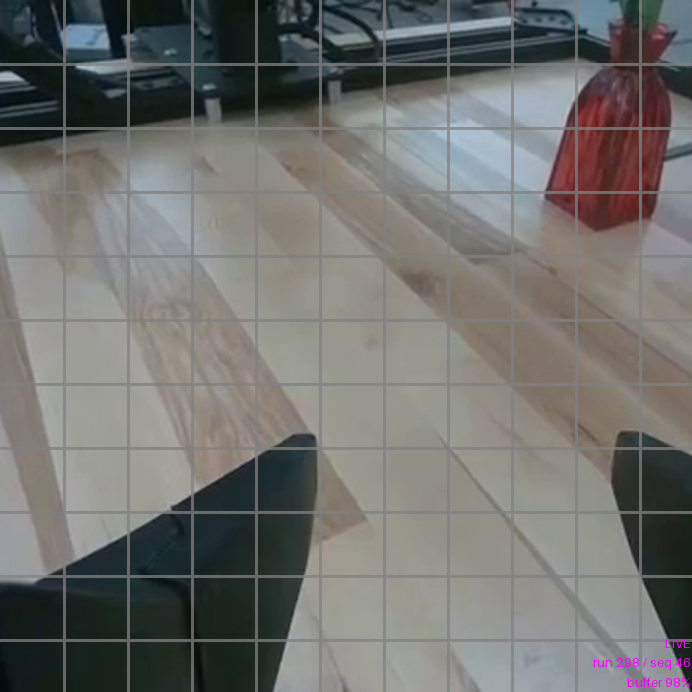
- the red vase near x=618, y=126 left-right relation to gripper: right
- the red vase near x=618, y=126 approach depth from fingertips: 285 mm
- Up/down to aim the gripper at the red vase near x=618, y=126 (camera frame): up
